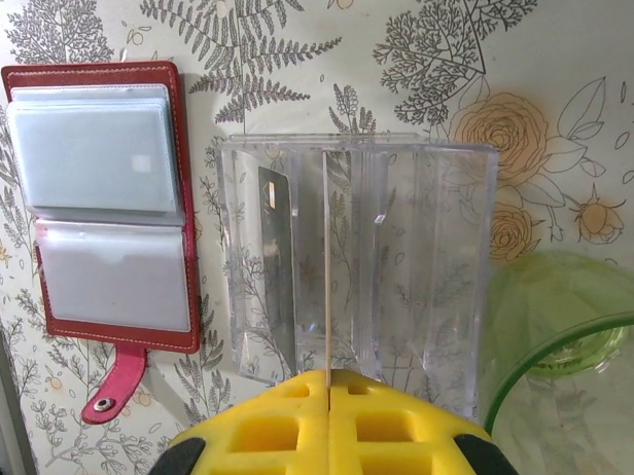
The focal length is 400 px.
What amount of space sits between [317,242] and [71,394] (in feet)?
0.701

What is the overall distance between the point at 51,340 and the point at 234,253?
0.505 ft

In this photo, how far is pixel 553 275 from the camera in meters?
0.146

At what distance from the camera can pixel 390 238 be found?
0.640ft

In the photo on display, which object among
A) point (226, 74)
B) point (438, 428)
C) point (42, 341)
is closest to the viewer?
point (438, 428)

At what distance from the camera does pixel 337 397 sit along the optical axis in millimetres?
76

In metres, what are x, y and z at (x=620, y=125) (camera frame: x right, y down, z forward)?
(0.124, -0.046, 0.161)

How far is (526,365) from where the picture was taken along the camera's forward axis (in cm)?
10.4

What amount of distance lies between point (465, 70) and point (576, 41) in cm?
4.3

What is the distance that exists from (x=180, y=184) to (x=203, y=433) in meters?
0.165

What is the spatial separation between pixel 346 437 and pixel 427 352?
0.156 meters

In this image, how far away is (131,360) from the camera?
25.2 cm

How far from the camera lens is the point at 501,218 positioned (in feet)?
0.595

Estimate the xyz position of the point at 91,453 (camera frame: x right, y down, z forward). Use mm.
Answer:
(-163, 156, 289)

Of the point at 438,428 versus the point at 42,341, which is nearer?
the point at 438,428

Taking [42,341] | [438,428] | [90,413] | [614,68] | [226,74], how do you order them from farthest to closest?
[42,341] > [90,413] > [226,74] > [614,68] > [438,428]

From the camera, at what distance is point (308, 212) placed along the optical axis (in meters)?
0.201

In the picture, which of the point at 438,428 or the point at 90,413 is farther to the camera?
the point at 90,413

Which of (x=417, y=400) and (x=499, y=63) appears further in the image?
(x=499, y=63)

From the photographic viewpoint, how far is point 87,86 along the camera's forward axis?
0.668 ft

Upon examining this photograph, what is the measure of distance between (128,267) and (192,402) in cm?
9.5

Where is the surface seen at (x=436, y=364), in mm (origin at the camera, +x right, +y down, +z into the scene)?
(62, 66, 207)

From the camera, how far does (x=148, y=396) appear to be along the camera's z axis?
0.261 m
